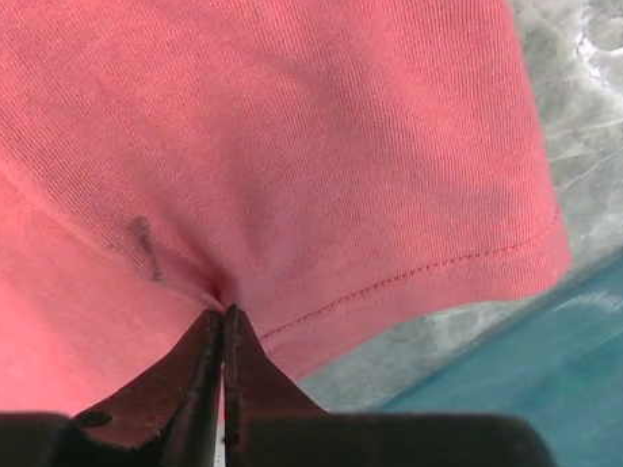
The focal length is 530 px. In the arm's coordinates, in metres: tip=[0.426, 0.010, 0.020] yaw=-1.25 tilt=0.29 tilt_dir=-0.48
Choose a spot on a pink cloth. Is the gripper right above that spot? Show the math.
Pink cloth: at (76, 141)
Going straight down, the gripper lands at: (219, 307)
Offset right in the image ≈ -0.029 m
Offset up in the image ≈ 0.057 m
Image right, in the arm's axes = (cos(yaw), sin(yaw)) = (cos(-1.25), sin(-1.25)) = (0.315, -0.949)
Image up, in the arm's axes = (-sin(yaw), cos(yaw)) = (0.949, 0.315)
Move = offset right × image right + offset up × image up = -0.029 × (0.315, -0.949) + 0.057 × (0.949, 0.315) = (0.045, 0.045) m
Goal = tip + move = (0.426, 0.010) + (0.045, 0.045) = (0.471, 0.055) m
Length of the move = √(0.045² + 0.045²) = 0.064 m
Lined up (within 0.02 m)? 0.064 ≥ 0.02, so no
